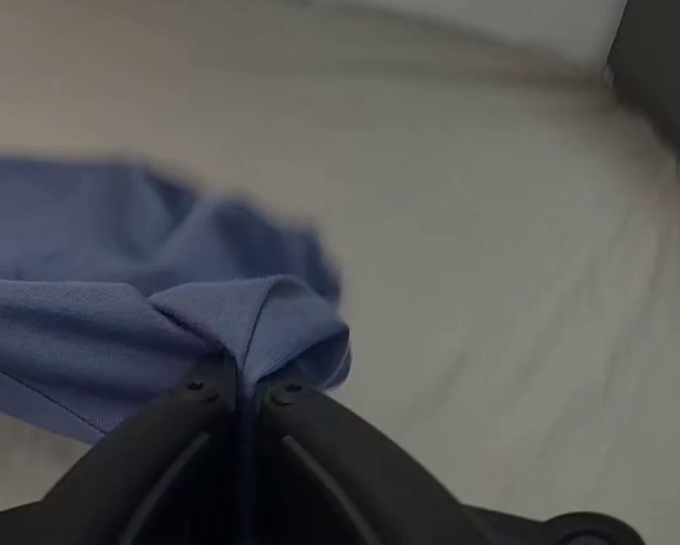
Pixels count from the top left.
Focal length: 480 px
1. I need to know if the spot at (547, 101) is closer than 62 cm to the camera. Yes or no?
No
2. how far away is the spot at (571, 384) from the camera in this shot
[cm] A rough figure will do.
Around 38 cm
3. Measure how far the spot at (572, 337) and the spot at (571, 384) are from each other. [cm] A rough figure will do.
Around 5 cm
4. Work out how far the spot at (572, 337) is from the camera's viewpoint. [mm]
Around 422 mm
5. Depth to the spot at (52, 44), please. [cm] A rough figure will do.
Around 55 cm
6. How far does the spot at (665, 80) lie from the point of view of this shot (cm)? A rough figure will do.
Around 88 cm
